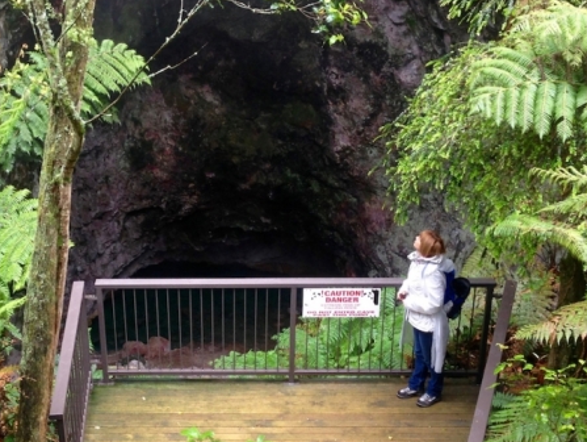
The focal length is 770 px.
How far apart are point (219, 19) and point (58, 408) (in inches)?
446

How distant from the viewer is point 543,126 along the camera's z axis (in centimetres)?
495

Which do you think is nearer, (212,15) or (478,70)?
(478,70)

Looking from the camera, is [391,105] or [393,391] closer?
[393,391]

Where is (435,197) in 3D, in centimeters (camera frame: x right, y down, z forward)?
(238, -39, 1325)

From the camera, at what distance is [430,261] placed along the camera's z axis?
5.85 metres

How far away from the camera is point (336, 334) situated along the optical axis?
26.0 ft

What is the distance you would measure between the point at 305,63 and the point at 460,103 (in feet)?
32.0

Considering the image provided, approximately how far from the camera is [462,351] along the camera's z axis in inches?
281

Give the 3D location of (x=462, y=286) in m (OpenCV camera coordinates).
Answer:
(1.27, 0.49, 5.93)

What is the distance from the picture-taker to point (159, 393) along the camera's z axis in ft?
21.0

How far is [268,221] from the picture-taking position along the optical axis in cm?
1777

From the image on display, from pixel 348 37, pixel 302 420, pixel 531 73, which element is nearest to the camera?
pixel 531 73

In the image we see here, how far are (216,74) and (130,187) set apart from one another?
9.91 ft

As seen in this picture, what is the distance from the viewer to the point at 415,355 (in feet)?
20.7

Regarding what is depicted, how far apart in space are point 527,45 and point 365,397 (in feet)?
9.96

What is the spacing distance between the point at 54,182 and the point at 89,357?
2.59 meters

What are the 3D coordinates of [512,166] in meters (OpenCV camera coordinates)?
(1.53, -0.38, 5.58)

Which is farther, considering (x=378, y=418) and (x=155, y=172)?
(x=155, y=172)

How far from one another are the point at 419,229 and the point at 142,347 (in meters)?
5.73

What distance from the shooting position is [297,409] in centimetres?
628

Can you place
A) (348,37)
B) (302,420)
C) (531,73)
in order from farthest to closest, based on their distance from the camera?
(348,37) > (302,420) > (531,73)

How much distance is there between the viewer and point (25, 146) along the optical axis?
6.49 m
